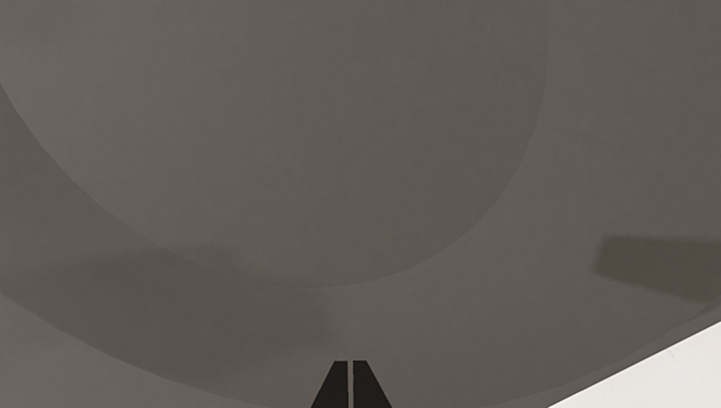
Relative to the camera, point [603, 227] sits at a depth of twelve centimetres.
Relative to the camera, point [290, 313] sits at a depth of eighteen centimetres.
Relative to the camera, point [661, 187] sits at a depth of eleven centimetres.
